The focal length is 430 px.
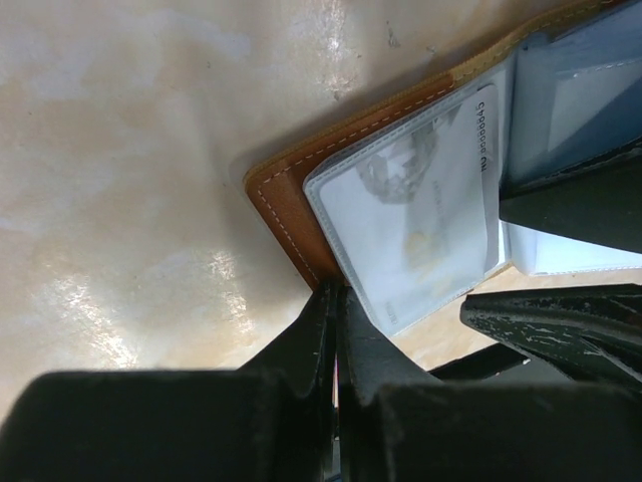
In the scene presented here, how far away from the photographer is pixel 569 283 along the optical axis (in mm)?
221

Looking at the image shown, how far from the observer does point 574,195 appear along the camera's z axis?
12.2 cm

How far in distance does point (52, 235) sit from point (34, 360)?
48 millimetres

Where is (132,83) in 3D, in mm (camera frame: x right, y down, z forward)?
(-38, -32, 88)

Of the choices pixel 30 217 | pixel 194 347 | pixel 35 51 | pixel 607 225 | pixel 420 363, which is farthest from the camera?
pixel 420 363

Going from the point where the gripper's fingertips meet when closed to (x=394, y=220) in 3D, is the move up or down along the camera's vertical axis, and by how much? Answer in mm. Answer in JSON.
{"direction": "up", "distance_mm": 25}

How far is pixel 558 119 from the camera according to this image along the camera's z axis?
4.39 inches

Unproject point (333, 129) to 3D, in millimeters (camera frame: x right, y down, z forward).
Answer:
(3, -28, 109)

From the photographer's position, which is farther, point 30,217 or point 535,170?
point 535,170

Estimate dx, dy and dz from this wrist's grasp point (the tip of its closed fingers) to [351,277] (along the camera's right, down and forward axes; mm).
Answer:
(5, -8, -14)

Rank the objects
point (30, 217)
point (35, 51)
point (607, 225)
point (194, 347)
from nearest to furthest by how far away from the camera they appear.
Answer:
point (35, 51)
point (30, 217)
point (607, 225)
point (194, 347)

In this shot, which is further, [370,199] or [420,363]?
[420,363]

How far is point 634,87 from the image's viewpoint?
0.10 m

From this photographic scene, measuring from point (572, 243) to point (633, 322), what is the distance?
0.219ft

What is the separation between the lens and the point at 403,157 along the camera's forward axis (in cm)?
11.4

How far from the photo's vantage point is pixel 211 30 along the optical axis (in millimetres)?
86

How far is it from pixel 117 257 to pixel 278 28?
0.07m

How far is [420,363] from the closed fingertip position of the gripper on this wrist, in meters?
0.10

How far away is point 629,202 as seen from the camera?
0.380ft

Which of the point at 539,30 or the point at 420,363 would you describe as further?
the point at 420,363

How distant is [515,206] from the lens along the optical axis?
13.8 centimetres

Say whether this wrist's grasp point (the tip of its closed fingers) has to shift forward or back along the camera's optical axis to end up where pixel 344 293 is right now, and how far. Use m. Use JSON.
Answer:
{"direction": "back", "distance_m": 0.018}

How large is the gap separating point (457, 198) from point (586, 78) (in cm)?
4.5

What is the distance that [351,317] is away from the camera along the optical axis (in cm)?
10.8

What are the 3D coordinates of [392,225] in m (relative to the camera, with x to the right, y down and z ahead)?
(0.021, -0.005, 0.128)

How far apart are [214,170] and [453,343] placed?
0.538 feet

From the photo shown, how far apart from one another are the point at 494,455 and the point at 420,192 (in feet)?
0.33
